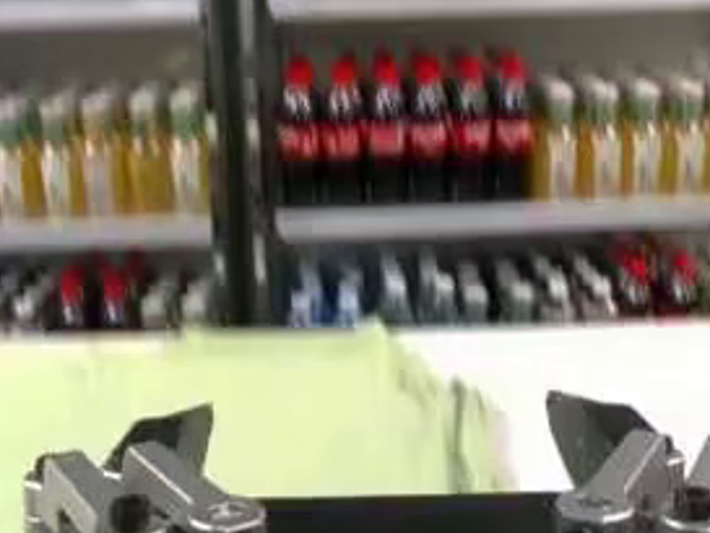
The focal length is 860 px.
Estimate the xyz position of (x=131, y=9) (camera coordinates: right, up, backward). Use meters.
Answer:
(-0.312, 0.360, -1.195)

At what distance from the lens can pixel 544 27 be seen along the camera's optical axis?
134.5 centimetres

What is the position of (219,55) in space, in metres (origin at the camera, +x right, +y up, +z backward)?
(-0.198, 0.309, -1.255)

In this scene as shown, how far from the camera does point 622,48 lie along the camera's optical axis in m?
1.389

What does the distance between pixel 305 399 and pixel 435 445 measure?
0.073 m

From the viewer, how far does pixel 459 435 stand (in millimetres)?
415

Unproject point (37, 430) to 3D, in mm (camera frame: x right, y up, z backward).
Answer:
(-150, -77, -412)

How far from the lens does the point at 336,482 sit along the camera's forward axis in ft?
1.258

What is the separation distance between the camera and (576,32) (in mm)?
1365

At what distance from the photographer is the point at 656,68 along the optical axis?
1393mm

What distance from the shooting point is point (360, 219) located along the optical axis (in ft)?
3.830

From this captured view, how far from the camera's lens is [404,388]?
45.0 cm

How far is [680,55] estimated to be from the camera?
4.578ft
